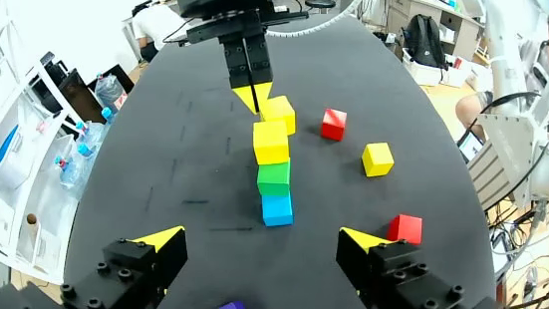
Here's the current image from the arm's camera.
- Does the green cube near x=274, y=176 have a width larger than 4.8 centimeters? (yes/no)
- no
